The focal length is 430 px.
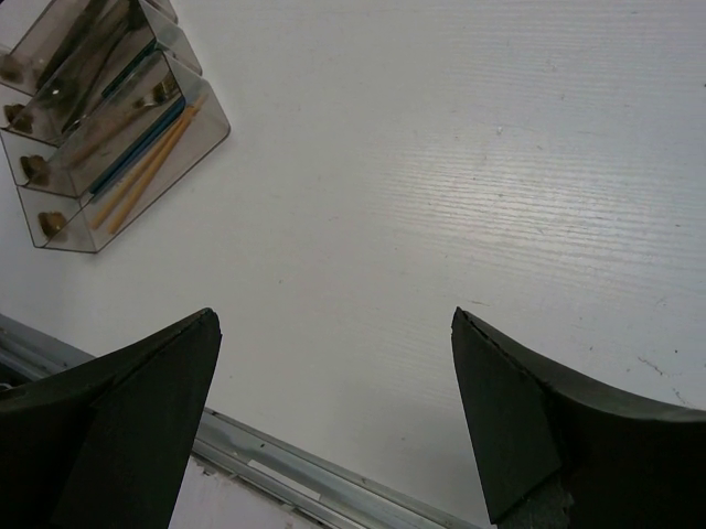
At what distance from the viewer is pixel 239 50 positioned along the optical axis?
0.429 meters

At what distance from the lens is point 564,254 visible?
0.295m

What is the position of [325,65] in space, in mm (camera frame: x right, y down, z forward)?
(-25, -185, 386)

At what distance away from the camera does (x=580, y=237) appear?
0.292 metres

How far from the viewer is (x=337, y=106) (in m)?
0.378

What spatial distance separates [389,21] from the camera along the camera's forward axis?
0.364 meters

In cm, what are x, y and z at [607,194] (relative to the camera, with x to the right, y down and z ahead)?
(17.1, -5.1, 28.8)

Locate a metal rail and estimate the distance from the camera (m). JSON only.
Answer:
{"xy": [287, 468], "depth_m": 0.374}

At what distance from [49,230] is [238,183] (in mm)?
223

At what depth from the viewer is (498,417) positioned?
0.102 m

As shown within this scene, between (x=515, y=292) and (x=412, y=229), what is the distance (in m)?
0.091

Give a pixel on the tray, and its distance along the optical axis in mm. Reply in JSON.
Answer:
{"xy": [66, 226], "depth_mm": 477}

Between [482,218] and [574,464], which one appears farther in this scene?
[482,218]

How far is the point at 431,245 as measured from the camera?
0.334 m

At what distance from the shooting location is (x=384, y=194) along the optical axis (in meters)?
0.354

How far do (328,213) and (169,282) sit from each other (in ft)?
0.631

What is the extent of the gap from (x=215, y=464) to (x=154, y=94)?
39.2 cm

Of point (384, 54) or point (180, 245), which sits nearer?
point (384, 54)
